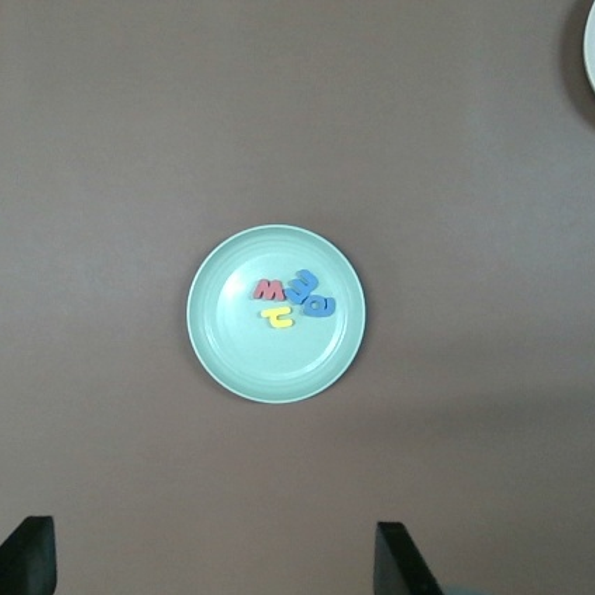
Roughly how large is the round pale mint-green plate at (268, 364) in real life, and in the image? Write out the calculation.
Real size: about 19.9 cm
Edge pixels: (275, 225), (275, 402)
Size in pixels = 402 - 225 = 177 px
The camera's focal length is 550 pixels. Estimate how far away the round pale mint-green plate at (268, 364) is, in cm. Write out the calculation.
Depth = focal length * real size / size in pixels = 550 * 19.9 / 177 = 61.8 cm
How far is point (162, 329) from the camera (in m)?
0.64
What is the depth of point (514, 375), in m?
0.63
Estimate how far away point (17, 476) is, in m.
0.67
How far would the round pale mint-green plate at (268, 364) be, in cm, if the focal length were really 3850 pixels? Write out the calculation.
Depth = focal length * real size / size in pixels = 3850 * 19.9 / 177 = 432.9 cm
